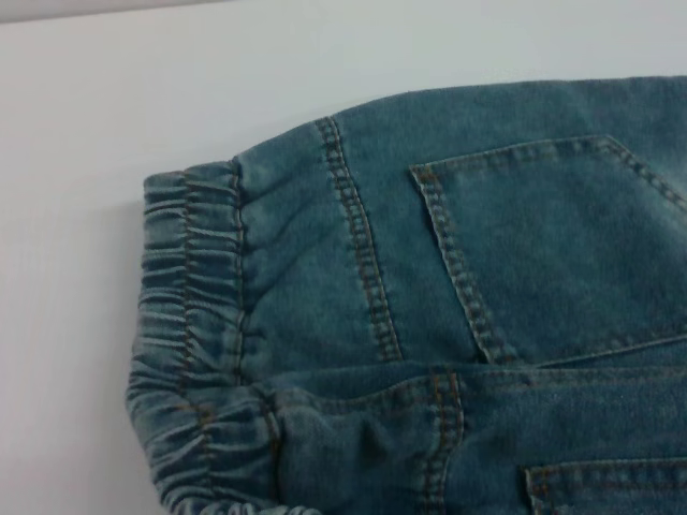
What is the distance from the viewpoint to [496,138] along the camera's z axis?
1.092 ft

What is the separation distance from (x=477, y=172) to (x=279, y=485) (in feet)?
0.578

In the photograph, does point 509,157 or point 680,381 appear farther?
point 509,157

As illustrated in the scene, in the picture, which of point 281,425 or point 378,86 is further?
point 378,86

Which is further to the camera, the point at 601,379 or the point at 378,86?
the point at 378,86

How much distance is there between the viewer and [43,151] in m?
0.316

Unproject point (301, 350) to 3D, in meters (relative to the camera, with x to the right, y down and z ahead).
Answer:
(-0.014, 0.036, 0.263)

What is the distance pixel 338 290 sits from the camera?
0.279 m

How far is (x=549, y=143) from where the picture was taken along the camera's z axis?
33.4cm

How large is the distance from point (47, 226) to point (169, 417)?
0.112m

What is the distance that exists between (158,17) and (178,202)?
0.147m

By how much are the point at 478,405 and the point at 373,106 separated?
0.160 meters

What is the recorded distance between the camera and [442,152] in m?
0.326

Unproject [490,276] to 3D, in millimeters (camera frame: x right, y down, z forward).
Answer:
(68, 6, 291)

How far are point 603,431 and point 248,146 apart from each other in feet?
0.670

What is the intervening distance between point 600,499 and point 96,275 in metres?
0.219

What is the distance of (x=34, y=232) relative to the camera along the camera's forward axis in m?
0.292

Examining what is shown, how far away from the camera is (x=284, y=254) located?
28.4cm

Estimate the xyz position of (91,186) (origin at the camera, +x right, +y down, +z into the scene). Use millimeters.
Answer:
(-114, -35, 307)

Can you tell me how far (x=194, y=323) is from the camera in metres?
0.263

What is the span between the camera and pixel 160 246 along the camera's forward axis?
0.274m
